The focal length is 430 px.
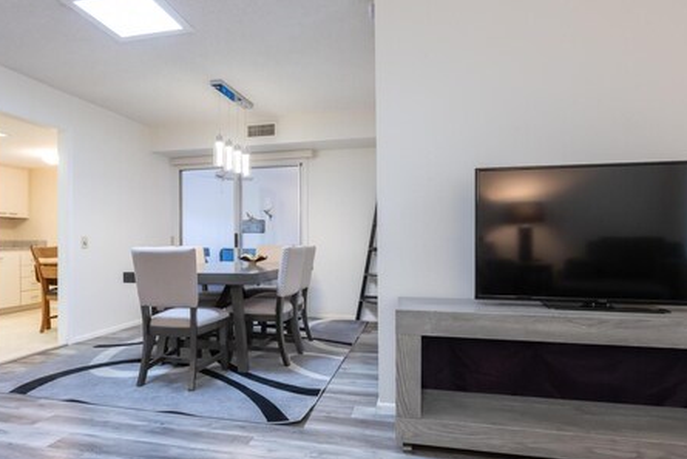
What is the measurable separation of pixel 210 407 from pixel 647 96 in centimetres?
284

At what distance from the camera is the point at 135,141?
4948 millimetres

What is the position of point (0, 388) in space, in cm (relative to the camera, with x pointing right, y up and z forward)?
(-227, -105, 258)

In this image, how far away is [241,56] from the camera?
3325 mm

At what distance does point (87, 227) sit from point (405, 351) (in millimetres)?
3626

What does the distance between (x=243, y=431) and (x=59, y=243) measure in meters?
2.96

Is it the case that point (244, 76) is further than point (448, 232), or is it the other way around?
point (244, 76)

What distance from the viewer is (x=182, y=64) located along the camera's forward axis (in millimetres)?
3402

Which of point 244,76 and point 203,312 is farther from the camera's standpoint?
point 244,76

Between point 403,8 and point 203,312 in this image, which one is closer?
point 403,8

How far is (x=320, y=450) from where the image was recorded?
194 cm

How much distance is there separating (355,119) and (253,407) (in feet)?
11.1

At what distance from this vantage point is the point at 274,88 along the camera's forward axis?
407 cm

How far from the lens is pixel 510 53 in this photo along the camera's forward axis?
7.88 ft

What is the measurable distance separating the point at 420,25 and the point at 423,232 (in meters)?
1.14

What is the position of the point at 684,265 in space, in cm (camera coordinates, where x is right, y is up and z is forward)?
(147, -16, 203)

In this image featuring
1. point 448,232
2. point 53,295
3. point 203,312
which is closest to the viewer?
point 448,232

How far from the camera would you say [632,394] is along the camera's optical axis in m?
2.23

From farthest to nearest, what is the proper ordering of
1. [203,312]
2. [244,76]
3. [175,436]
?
[244,76]
[203,312]
[175,436]

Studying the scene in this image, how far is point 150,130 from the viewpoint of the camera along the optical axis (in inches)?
207

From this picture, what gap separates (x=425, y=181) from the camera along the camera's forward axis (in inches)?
95.4

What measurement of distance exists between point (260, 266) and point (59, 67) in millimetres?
2338

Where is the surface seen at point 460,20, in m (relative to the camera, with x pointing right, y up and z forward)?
(0.62, 1.12, 2.43)
